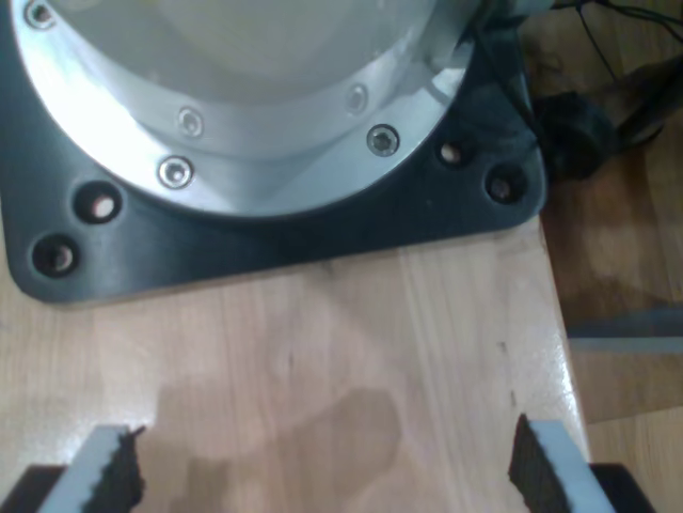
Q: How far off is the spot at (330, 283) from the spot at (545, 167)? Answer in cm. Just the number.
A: 7.2
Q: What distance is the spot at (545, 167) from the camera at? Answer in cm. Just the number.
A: 19.2
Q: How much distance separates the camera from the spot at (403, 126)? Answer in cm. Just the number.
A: 15.8
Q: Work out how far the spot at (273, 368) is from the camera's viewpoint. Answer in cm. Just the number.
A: 17.9
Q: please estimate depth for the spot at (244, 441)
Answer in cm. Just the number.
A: 17.7
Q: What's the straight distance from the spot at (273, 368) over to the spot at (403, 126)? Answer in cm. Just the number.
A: 7.4
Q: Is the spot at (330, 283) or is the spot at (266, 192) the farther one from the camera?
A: spot at (330, 283)
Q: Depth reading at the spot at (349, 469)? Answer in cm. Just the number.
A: 17.9
